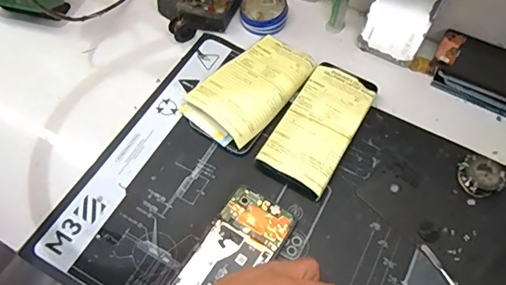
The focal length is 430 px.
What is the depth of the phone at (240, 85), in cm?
50.7
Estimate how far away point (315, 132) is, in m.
0.475
